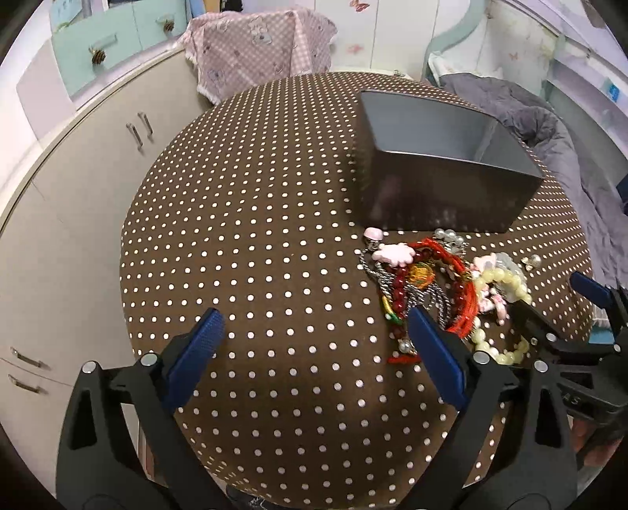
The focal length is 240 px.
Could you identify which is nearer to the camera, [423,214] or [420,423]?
[420,423]

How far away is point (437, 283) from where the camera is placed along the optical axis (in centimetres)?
14.4

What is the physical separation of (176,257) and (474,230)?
0.765 feet

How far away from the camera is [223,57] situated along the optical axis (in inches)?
28.88

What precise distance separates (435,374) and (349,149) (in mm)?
207

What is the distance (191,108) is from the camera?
0.808 metres

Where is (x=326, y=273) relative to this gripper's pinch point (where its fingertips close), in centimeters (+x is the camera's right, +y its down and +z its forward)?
(0.7, -1.6, 2.2)

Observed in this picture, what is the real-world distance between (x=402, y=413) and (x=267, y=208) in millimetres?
166

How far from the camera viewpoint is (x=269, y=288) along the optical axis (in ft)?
0.481

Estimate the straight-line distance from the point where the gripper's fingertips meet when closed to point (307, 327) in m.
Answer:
0.015

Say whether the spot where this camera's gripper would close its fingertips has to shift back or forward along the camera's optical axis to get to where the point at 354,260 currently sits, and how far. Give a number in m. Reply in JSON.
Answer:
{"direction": "forward", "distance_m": 0.026}

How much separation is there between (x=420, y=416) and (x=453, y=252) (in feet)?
0.371

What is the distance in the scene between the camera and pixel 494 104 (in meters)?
0.834

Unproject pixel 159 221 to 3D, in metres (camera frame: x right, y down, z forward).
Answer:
(-0.135, -0.018, 0.178)

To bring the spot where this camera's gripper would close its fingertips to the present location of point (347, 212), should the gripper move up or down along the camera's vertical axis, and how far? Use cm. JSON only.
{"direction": "up", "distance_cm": 5.8}

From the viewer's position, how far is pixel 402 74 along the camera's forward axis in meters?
1.245

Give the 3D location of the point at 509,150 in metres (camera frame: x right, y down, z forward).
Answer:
(0.171, -0.082, 0.151)

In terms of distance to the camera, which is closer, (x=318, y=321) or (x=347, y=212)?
(x=318, y=321)

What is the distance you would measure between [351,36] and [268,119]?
1488 millimetres

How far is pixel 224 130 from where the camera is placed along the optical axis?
254 millimetres

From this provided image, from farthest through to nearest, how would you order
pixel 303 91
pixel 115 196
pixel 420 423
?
pixel 115 196
pixel 303 91
pixel 420 423

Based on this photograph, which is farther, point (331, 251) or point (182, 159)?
point (182, 159)

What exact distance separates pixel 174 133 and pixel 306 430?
3.196ft

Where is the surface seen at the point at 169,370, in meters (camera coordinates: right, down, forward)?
(-0.049, 0.043, 0.063)

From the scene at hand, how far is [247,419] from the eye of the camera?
0.335 feet

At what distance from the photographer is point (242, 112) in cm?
28.0

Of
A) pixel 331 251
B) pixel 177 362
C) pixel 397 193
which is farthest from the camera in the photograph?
pixel 331 251
